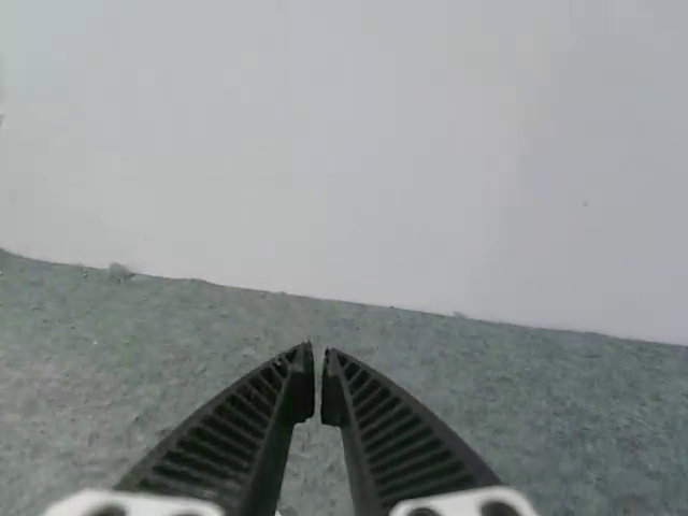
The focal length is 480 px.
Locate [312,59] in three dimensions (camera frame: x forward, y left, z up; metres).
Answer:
(0.412, 0.035, 0.169)

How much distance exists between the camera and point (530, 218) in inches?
15.76

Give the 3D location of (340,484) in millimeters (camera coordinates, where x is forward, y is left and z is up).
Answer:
(292, 8, -135)

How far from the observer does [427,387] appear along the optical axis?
36.7 cm

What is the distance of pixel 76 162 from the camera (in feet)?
1.760

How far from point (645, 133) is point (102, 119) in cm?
49.7

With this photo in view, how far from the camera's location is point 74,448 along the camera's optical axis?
0.326m

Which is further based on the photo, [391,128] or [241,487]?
[391,128]

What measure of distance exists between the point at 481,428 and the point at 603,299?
167mm

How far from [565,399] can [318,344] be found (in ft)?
0.650

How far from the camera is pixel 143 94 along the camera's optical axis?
0.476 meters

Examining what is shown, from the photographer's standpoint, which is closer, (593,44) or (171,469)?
(171,469)

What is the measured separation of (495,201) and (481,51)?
0.117 metres

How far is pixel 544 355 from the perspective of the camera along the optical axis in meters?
0.399

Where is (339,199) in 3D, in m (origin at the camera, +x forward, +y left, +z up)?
(0.455, 0.013, 0.056)

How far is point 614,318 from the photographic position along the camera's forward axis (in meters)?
0.410

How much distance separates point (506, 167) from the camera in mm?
389

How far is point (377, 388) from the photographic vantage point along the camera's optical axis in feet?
0.357

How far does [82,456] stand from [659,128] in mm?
453

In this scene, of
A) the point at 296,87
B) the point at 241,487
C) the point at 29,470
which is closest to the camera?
the point at 241,487

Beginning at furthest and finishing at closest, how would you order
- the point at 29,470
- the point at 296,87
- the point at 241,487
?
the point at 296,87 → the point at 29,470 → the point at 241,487

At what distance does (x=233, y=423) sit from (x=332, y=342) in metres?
0.329

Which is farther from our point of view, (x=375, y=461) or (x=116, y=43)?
(x=116, y=43)
